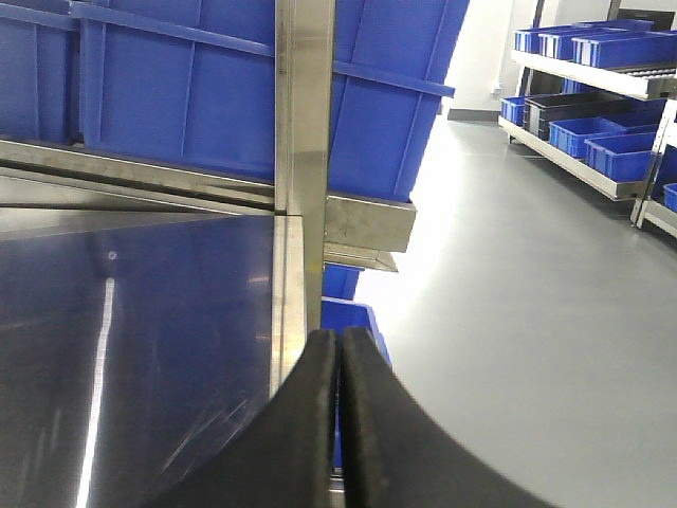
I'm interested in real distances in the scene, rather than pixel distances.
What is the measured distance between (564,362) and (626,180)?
64.05 inches

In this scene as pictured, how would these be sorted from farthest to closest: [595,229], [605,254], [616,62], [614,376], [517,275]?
[616,62] > [595,229] > [605,254] > [517,275] > [614,376]

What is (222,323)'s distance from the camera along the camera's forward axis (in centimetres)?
43.0

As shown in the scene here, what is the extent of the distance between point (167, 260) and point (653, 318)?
81.93 inches

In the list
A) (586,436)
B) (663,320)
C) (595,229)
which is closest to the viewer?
(586,436)

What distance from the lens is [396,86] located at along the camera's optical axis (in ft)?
2.260

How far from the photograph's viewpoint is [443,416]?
1.494 metres

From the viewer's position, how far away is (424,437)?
7.5 centimetres

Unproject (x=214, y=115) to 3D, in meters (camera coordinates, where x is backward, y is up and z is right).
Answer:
(-0.679, 0.157, -0.158)

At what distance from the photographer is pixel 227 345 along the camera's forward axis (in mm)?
401

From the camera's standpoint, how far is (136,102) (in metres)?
0.665

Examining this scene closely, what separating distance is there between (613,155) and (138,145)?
2880 millimetres

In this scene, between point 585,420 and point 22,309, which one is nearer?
point 22,309

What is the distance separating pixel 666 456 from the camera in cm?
139.9

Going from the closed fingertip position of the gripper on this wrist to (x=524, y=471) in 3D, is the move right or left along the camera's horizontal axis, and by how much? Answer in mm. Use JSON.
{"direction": "right", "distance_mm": 471}

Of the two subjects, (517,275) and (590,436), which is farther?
(517,275)

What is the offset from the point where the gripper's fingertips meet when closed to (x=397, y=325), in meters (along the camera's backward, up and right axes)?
(-1.795, -0.294, 0.222)

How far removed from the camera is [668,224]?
8.818 ft

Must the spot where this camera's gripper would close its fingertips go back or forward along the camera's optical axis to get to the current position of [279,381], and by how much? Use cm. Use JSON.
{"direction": "forward", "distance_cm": 24.4}

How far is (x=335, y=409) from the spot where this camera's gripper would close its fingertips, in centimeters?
2.0

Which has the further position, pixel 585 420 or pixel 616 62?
pixel 616 62

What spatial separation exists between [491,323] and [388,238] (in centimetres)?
135.9

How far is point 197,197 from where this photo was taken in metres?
0.685

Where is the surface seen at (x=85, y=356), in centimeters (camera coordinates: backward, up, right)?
(-37.7, -8.5, -17.9)

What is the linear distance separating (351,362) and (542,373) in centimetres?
178.3

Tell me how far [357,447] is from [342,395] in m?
0.021

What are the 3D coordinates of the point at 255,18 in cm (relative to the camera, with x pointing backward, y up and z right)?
(-63.9, 26.5, -9.8)
